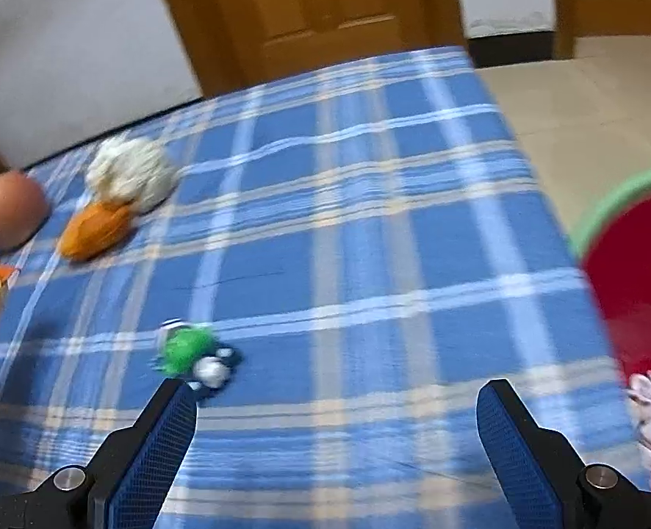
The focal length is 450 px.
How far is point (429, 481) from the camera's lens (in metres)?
0.14

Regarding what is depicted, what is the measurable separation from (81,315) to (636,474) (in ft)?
0.96

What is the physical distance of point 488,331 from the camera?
6.93 inches

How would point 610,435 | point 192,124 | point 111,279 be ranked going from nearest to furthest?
point 610,435 < point 111,279 < point 192,124

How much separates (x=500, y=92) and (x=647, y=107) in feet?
1.69

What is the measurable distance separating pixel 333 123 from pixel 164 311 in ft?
0.58

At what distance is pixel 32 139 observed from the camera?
64.47 inches

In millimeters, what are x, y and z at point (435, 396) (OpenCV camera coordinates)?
(41, 50, 164)

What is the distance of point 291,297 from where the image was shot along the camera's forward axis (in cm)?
21.7

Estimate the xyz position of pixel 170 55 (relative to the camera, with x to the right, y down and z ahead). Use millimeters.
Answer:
(-559, -747, 1442)

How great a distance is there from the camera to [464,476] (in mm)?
140

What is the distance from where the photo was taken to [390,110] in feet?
1.01

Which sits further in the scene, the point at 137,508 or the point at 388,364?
the point at 388,364

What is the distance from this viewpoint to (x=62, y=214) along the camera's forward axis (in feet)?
1.14

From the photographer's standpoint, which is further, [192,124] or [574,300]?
[192,124]

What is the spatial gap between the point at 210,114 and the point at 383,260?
0.26m

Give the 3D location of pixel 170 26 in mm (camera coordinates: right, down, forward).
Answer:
(-546, -826, 1360)

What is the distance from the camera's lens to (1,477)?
18.1cm

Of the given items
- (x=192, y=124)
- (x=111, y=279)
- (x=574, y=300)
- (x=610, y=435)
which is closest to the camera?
(x=610, y=435)

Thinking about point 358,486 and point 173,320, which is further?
point 173,320

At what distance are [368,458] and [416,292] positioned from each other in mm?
77

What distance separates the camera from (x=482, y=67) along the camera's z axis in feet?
4.89

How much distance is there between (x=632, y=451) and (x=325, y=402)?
12.1 centimetres
